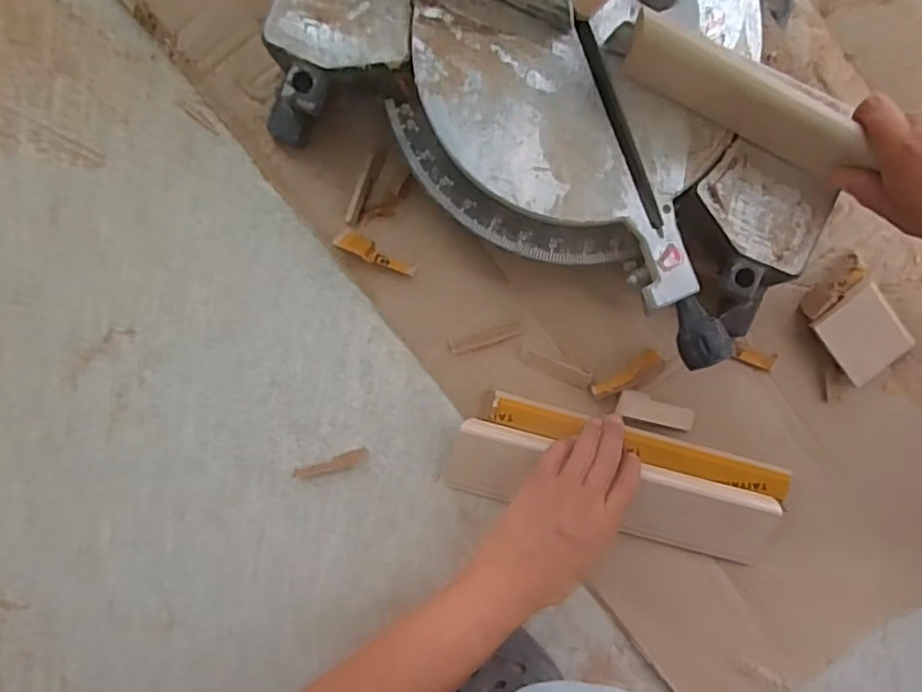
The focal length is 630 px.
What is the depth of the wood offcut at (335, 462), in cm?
59.3
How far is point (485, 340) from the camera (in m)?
0.574
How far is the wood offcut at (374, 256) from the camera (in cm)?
55.7
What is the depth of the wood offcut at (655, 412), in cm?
58.0
